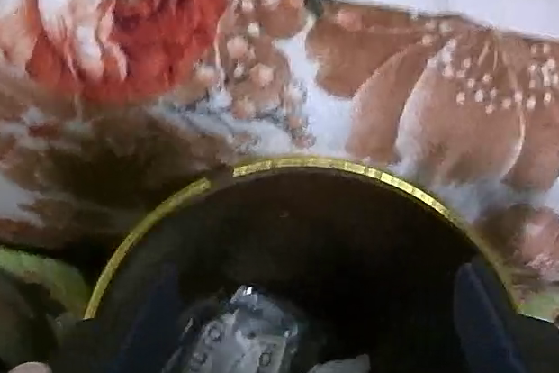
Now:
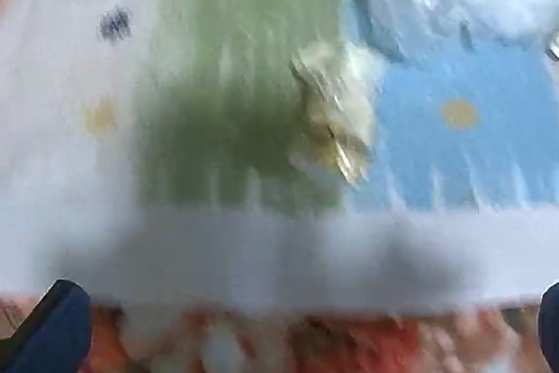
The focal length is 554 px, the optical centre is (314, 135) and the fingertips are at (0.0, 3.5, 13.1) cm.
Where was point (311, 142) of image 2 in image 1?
out of view
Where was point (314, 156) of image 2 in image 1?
out of view
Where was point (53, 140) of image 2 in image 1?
out of view
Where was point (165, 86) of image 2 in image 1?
out of view
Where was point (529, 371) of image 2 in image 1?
[324, 57]
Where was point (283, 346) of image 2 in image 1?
out of view
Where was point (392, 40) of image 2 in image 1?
out of view
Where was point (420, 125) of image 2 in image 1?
out of view
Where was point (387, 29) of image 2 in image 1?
out of view
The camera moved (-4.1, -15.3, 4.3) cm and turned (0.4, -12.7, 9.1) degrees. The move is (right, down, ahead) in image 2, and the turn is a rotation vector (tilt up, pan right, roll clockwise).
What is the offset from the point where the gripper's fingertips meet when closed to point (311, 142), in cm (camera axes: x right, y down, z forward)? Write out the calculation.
Match in image 1: out of view, so can't triangulate
Estimated depth: about 24.2 cm
Right of the camera = (x - centre x) * depth / focal length = (311 - 314) * 24.2 / 554 = -0.1 cm
Down from the camera = (y - centre y) * depth / focal length = (142 - 135) * 24.2 / 554 = 0.3 cm
From the fingertips = (right, down, depth) - fingertips = (-0.1, 0.3, 24.2) - (0.0, 3.5, 13.1) = (-0.1, -3.2, 11.1) cm
Would closing now pinch that exact spot? no
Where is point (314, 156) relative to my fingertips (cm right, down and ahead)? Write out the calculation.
Match in image 1: out of view, so can't triangulate
Estimated depth: about 24.0 cm
Right of the camera = (x - centre x) * depth / focal length = (314 - 314) * 24.0 / 554 = 0.0 cm
Down from the camera = (y - centre y) * depth / focal length = (156 - 135) * 24.0 / 554 = 0.9 cm
From the fingertips = (right, down, depth) - fingertips = (0.0, 0.9, 24.0) - (0.0, 3.5, 13.1) = (0.0, -2.6, 10.9) cm
Would closing now pinch that exact spot? no
